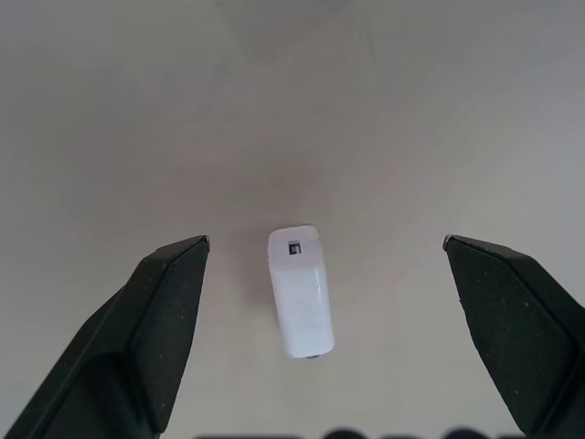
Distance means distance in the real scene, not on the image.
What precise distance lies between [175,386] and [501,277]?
7.3cm

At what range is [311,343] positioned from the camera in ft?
0.485

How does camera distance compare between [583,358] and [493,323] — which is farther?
[493,323]

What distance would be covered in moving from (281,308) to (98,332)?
90 millimetres

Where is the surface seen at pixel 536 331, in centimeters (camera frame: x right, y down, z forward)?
(4.5, 2.1, 6.6)

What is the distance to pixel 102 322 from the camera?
0.062 meters

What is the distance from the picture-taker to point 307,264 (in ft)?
0.450

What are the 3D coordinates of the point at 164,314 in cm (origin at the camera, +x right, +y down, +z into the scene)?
(-2.5, 1.8, 7.0)

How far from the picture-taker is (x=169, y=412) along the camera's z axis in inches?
2.87

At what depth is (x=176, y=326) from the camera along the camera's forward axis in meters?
0.077

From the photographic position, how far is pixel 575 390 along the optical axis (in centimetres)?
5.9

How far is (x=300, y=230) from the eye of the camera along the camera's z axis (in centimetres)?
15.2

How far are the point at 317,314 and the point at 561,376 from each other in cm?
9.2

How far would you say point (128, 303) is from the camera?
0.064 metres

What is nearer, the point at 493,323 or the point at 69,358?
the point at 69,358

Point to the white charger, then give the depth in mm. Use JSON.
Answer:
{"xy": [302, 290], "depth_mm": 140}
